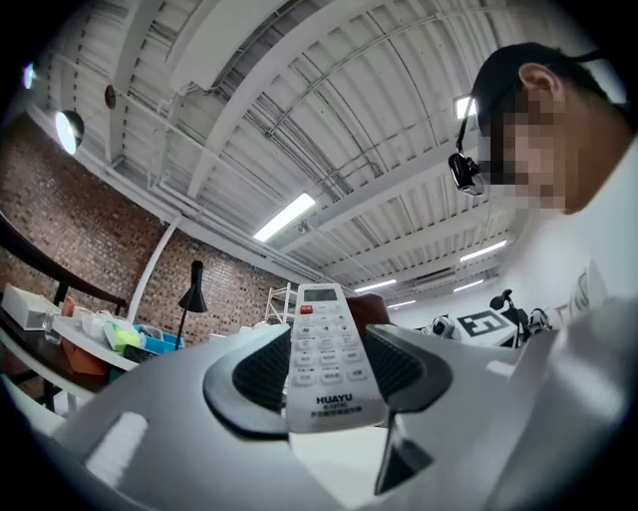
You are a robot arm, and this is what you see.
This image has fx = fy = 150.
**Question:** The surface at (330,111): how much farther than the surface at (446,323)?
Options: 5.6 feet | 8.5 feet | 3.8 feet
**Answer:** 3.8 feet

**Question:** From the camera's point of view, is the surface at (374,270) more than 8 feet away?
Options: No | Yes
**Answer:** Yes

**Question:** Depth check: which is nearer the camera, the surface at (458,252) or the surface at (344,198)?
Options: the surface at (344,198) | the surface at (458,252)
**Answer:** the surface at (344,198)

**Question:** Can you tell how far the surface at (458,298) is from the camera?
Options: 24.8 feet | 12.5 feet
**Answer:** 12.5 feet

**Question:** Tell me the distance from the viewpoint to the surface at (410,267).
Options: 13.3 feet | 6.7 feet
**Answer:** 13.3 feet

